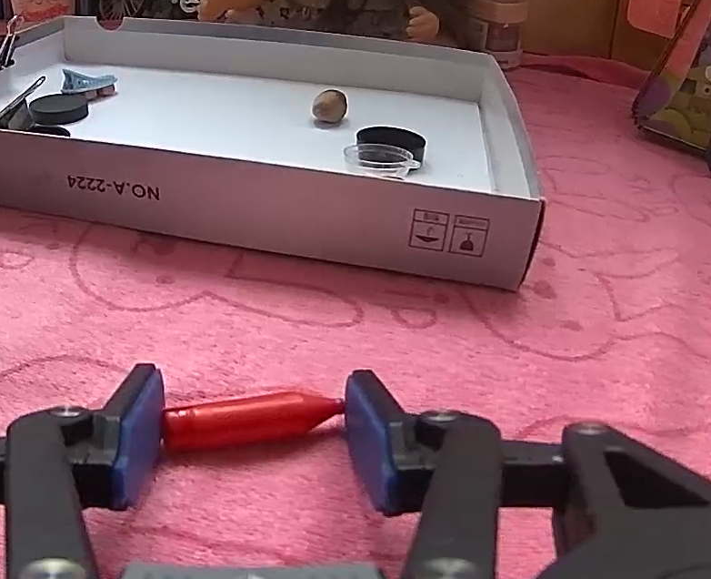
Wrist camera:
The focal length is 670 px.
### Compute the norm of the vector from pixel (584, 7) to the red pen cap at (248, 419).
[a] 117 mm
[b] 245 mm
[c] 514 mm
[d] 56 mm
[c]

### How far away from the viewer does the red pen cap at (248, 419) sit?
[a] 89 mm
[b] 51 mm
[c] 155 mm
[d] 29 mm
[c]

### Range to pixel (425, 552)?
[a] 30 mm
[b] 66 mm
[b]

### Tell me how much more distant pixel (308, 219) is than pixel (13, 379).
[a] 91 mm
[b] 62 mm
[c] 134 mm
[b]

